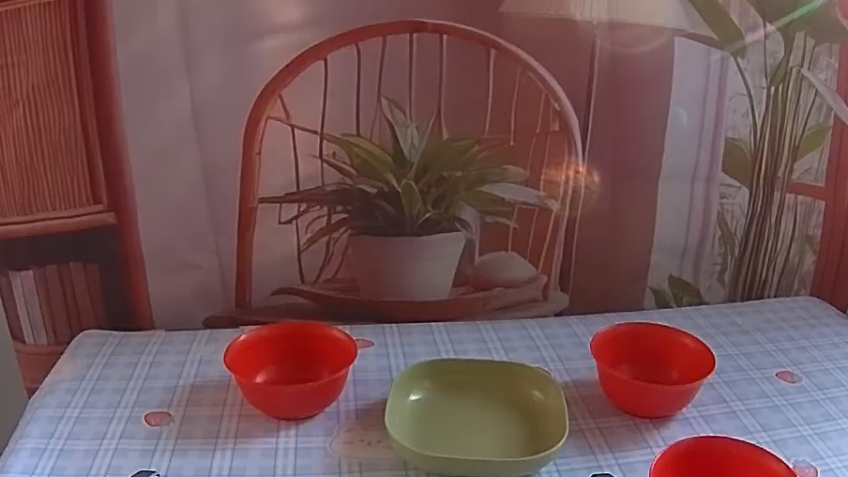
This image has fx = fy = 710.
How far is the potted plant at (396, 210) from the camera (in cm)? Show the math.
Real size ≈ 19.3 cm
Endpoints: (348, 257), (472, 138)
Apparent size = √((472 - 348)² + (257 - 138)²) = 172 px
Depth = focal length × real size / apparent size = 710 × 19.3 / 172 = 79.7 cm
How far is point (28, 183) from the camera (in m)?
0.715
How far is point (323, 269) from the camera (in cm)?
81.0
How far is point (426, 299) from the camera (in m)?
0.839
